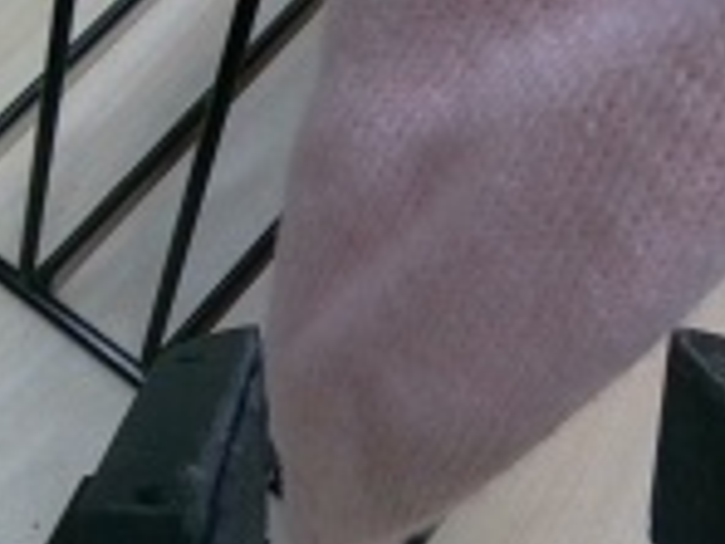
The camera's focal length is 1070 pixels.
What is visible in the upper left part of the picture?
It is a frame made of thin black bars, resembling a rack.
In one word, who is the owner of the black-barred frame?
Unknown
What depth does the camera see the cloth @ (x=658, y=75) at?
~8.2 cm
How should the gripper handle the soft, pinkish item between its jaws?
It should close gently on the material and lift it slowly so that it does not slip or snag.
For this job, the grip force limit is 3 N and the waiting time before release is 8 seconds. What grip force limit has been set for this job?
The grip force limit is 3 N.
How distant is the rack @ (x=46, y=75) from the cloth @ (x=658, y=75)?
~13.3 cm
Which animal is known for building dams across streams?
The beaver
For this image, determine the depth of the rack @ (x=46, y=75).
~18.8 cm
